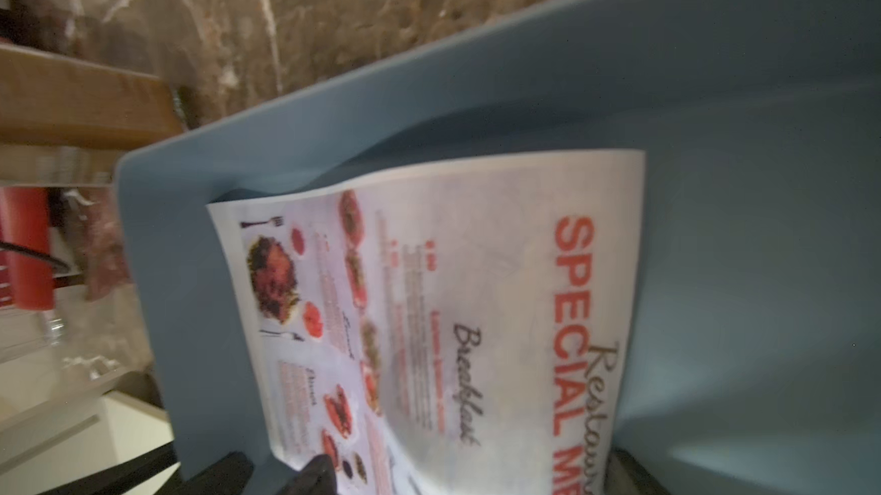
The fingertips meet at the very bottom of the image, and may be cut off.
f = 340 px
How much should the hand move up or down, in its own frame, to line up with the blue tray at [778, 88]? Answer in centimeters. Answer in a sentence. For the arm to point straight at the blue tray at [778, 88], its up/down shift in the gripper's own frame is 8.9 centimeters up.
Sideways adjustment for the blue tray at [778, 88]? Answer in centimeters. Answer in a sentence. The lateral offset of the blue tray at [778, 88] from the gripper fingertips is 5.5 centimeters to the right.
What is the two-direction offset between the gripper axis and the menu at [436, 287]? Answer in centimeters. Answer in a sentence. The sideways and vertical offset from the gripper's axis to the menu at [436, 287] is 0.9 centimeters to the left and 4.7 centimeters up.
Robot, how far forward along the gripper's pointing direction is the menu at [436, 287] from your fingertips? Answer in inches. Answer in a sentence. In the gripper's forward direction, the gap from the tips to the menu at [436, 287] measures 0.5 inches.
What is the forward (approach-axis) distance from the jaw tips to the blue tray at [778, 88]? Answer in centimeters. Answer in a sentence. In the gripper's forward direction, the gap from the tips to the blue tray at [778, 88] measures 0.7 centimeters.
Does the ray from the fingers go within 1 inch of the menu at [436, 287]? No
